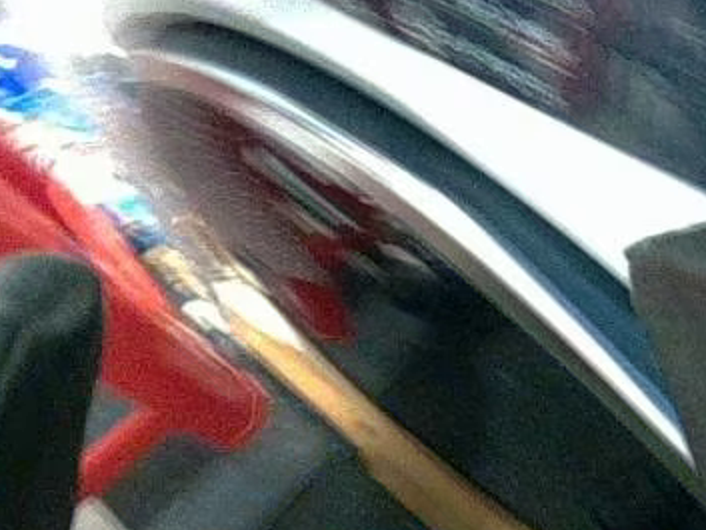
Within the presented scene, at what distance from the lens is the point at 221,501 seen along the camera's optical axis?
0.70 metres

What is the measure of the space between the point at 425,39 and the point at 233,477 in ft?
1.89

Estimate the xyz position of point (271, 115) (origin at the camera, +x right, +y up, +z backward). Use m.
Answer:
(-0.028, 0.050, -0.274)

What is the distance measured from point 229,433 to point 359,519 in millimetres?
149

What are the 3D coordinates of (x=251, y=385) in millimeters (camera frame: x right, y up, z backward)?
(-87, -104, -686)

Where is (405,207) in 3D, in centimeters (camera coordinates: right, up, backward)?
(1.6, 1.7, -24.4)

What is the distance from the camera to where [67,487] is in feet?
0.27

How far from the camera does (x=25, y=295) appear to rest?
7.8 cm

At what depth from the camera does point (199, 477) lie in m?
0.71

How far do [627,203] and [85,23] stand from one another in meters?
0.27

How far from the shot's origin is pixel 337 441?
29.18 inches

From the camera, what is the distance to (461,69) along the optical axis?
0.640 feet

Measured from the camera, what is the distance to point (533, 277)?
0.22 m

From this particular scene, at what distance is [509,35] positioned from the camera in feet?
0.56

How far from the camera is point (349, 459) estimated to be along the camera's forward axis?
2.463 ft

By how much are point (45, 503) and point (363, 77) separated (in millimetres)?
177
